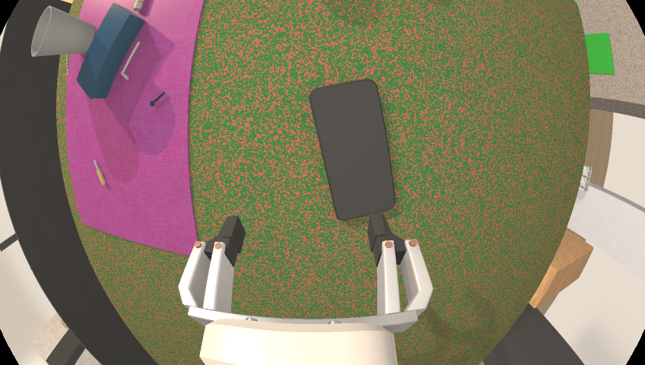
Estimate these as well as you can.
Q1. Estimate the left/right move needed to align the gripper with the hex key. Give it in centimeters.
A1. left: 24.2

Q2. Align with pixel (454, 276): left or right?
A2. right

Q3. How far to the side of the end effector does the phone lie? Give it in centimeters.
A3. right: 4.7

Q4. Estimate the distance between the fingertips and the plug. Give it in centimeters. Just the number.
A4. 34.3

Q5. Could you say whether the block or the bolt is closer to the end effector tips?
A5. bolt

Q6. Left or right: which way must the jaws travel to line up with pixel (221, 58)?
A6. left

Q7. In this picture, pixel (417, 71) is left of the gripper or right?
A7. right

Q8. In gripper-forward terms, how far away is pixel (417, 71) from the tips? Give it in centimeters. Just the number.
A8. 14.9

